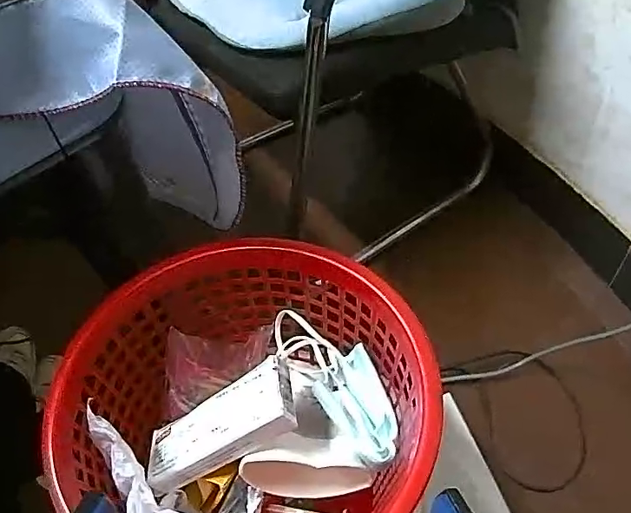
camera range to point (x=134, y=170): 33.2 cm.
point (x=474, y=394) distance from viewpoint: 82.8 cm.
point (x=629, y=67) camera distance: 69.8 cm.
